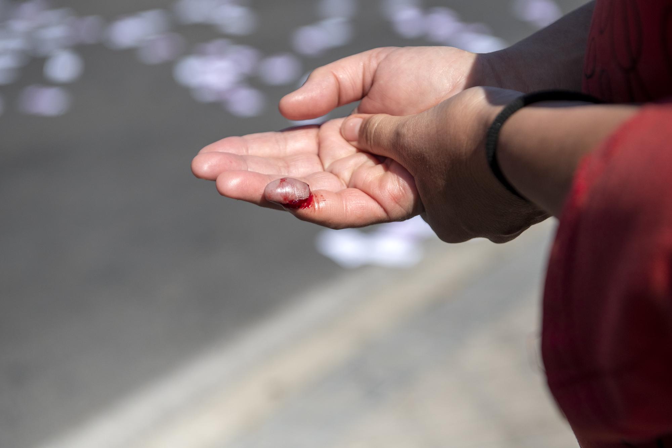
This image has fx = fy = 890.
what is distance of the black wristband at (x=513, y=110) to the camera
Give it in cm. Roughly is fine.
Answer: 43
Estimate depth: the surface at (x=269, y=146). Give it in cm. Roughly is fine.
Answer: 61
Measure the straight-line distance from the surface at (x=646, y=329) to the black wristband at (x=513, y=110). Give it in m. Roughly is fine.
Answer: 0.14
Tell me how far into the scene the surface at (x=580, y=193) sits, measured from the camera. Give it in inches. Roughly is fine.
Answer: 14
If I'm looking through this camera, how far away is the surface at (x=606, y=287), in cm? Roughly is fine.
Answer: 34
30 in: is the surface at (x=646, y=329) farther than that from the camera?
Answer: no
